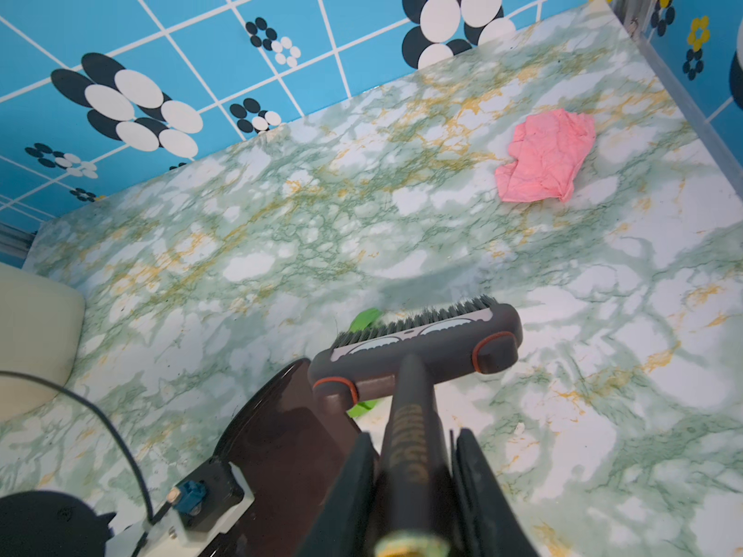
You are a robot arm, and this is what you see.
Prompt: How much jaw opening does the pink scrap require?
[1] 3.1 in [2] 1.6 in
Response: 1

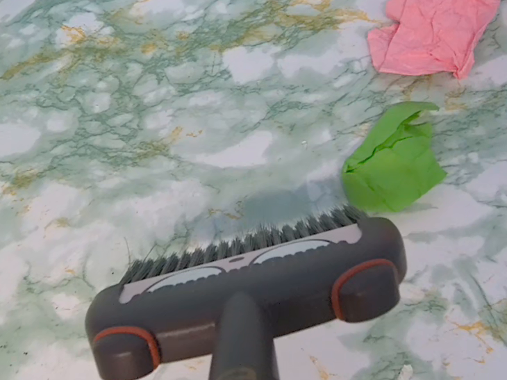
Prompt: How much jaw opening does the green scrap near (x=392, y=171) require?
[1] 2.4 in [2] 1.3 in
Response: 1

